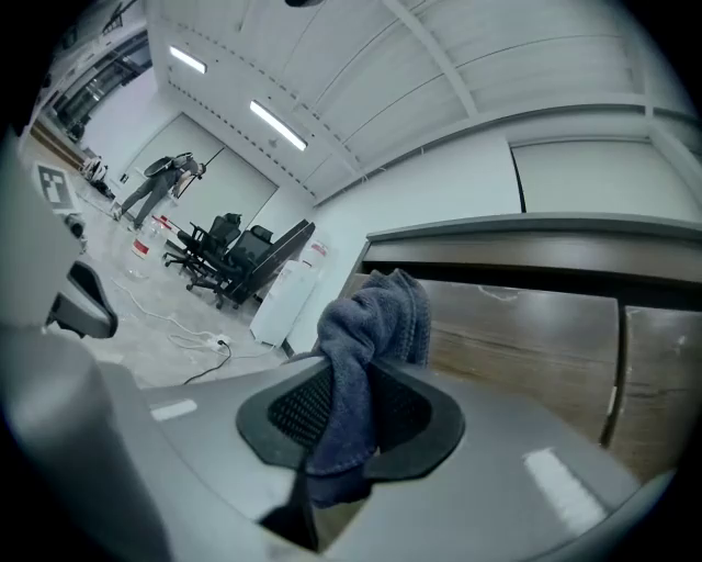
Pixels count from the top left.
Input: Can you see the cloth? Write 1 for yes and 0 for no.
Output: 1
